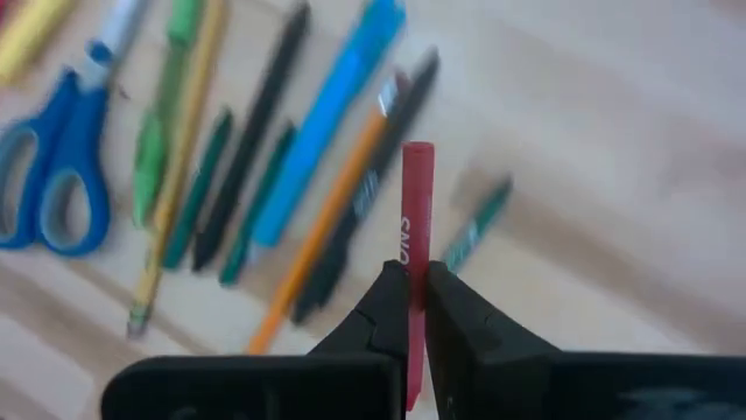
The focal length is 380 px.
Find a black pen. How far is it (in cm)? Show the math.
Position in the image: (324, 278)
Edge pixels: (301, 322), (437, 53)
Size in pixels = sqrt((437 - 301)^2 + (322 - 53)^2) = 301 px
Real size: about 14.5 cm
Depth = focal length * real size / size in pixels = 380 * 14.5 / 301 = 18.3 cm
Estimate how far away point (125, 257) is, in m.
0.20
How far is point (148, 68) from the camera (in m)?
0.20
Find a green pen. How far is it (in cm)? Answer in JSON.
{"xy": [154, 139], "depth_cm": 19.3}
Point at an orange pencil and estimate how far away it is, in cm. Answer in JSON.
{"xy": [335, 204], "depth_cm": 18.3}
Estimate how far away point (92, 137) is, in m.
0.20
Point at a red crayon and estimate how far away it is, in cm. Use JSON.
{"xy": [417, 170], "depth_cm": 9.3}
